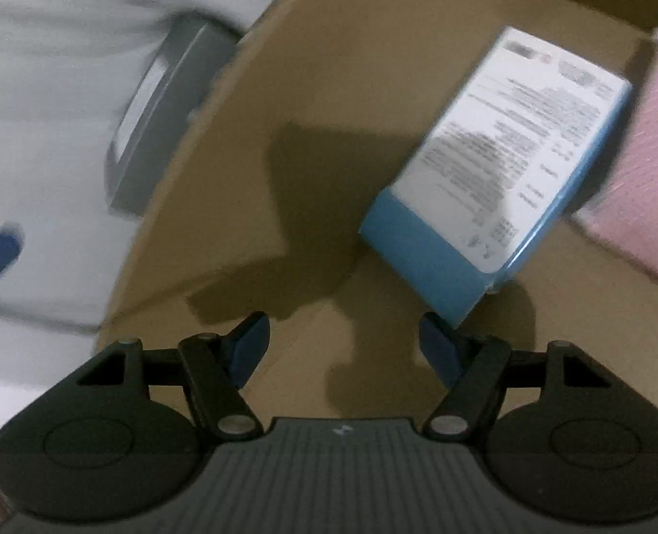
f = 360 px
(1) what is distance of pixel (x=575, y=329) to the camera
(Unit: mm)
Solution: 111 mm
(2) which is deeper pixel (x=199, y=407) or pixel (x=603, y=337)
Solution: pixel (x=603, y=337)
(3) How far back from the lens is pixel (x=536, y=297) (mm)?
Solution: 122 mm
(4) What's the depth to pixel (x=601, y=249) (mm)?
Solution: 107 mm
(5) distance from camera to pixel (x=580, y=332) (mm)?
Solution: 109 mm
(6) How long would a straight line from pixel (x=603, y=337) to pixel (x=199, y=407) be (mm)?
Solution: 132 mm
